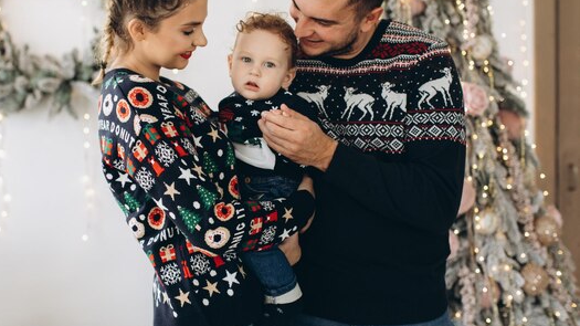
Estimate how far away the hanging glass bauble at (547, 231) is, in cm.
294.1
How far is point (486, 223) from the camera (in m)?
2.816
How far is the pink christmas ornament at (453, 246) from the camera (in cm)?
278.1
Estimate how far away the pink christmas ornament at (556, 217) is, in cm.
307.9
